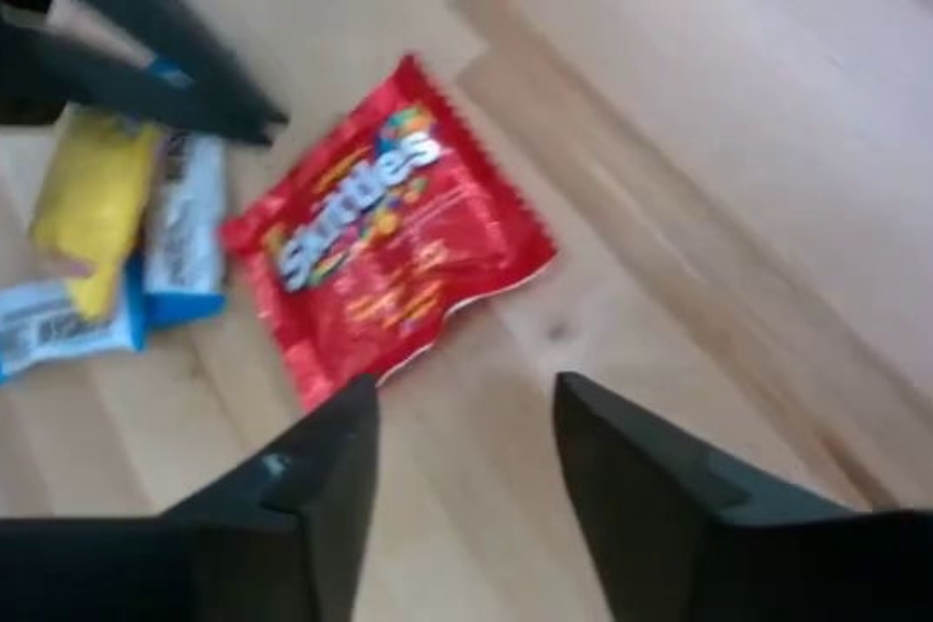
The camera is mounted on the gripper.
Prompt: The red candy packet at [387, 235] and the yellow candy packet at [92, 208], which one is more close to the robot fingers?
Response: the red candy packet

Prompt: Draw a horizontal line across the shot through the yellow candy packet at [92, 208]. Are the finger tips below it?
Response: yes

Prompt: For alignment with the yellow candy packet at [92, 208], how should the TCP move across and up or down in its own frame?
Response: left by 111 mm; up by 25 mm

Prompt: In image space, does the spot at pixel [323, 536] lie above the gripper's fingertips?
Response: no

